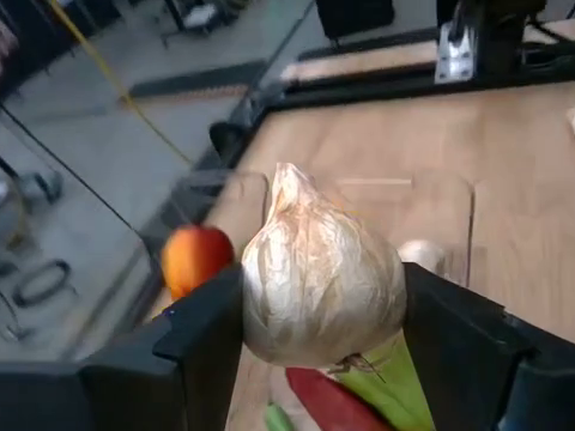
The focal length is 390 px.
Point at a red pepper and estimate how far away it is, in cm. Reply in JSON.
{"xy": [340, 413], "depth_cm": 27.0}
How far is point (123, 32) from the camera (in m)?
5.012
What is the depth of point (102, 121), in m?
3.349
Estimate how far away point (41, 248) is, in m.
2.251
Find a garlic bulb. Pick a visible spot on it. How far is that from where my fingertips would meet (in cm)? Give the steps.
Where the fingertips would meet: at (325, 287), depth ≈ 11.0 cm
Garlic bulb: at (325, 287), depth ≈ 9.5 cm
Forward = object depth - fingertip depth = 9.5 - 11.0 = -1.5 cm
Right of the fingertips ≈ -0.1 cm
Down from the fingertips ≈ -0.2 cm
Distance = √(forward² + right² + down²) = √((-1.5)² + (-0.1)² + (-0.2)²) = 1.5 cm
